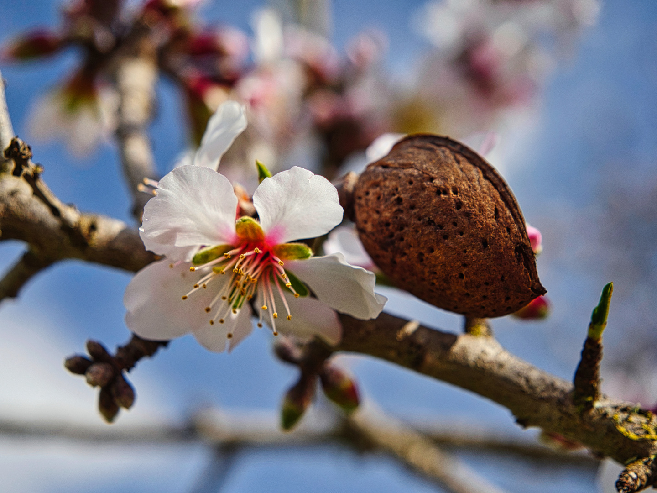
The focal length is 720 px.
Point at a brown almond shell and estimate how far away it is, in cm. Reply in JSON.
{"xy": [446, 227], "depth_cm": 10.9}
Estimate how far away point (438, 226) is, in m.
0.11
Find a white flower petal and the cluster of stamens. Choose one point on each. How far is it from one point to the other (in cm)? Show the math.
White flower petal: at (190, 210), depth: about 11.0 cm
Cluster of stamens: at (244, 283), depth: about 12.1 cm
Difference in the image plane: about 1.4 cm
Depth difference = 12.1 - 11.0 = 1.1 cm
Total distance = sqrt(difference in the image plane^2 + depth difference^2) = sqrt(1.4^2 + 1.1^2) = 1.8 cm
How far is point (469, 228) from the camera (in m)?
0.11
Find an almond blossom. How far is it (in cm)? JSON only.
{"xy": [243, 261], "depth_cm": 12.1}
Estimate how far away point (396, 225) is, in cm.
11.2
